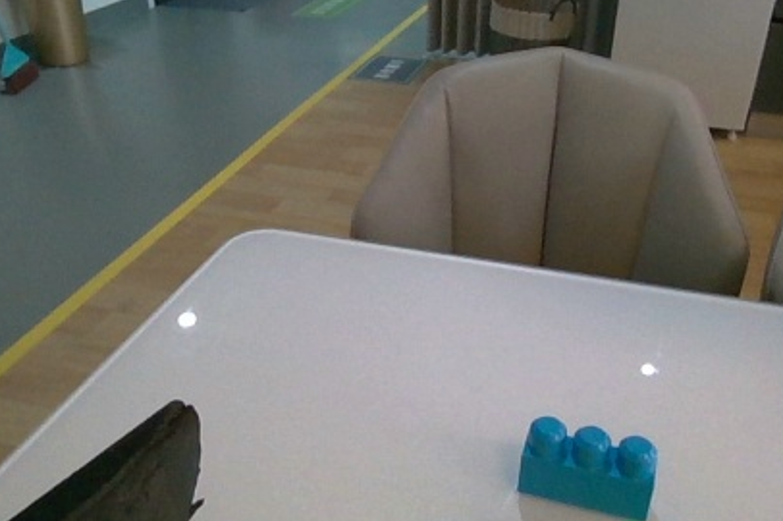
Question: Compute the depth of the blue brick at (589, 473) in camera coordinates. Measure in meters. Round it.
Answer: 0.55 metres

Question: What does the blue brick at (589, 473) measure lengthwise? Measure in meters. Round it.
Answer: 0.09 metres

